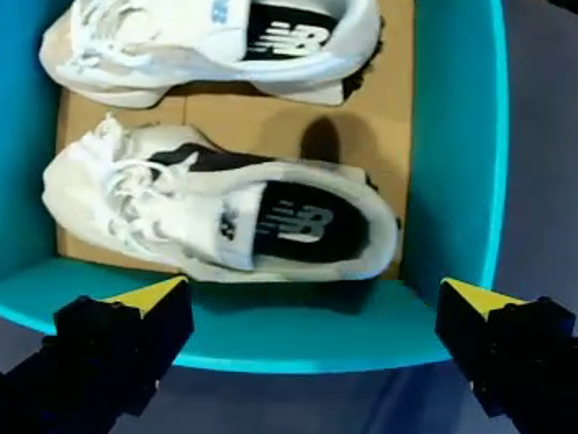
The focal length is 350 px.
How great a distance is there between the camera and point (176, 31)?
19.2 cm

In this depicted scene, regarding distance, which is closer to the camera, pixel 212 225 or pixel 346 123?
pixel 212 225

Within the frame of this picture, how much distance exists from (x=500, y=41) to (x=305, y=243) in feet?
0.64

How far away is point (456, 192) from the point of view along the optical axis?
0.712 ft

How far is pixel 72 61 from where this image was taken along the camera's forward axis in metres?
0.21

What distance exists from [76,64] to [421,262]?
0.32 metres

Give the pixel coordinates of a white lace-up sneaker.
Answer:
(220, 207)

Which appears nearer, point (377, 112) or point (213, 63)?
point (213, 63)

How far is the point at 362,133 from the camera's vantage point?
0.30m

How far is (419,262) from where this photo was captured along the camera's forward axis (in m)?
0.28

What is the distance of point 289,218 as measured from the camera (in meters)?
0.26

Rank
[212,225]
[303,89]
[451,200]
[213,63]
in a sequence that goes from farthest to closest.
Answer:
[303,89]
[451,200]
[212,225]
[213,63]

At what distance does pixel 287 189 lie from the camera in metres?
0.26

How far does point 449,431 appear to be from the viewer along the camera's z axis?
36.8 cm

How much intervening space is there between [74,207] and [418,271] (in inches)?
11.24

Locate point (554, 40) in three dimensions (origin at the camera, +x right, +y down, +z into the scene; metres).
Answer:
(0.323, -0.202, 0.285)

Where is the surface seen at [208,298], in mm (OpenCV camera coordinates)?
(-64, 66, 264)

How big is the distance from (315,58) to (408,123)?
13.8cm
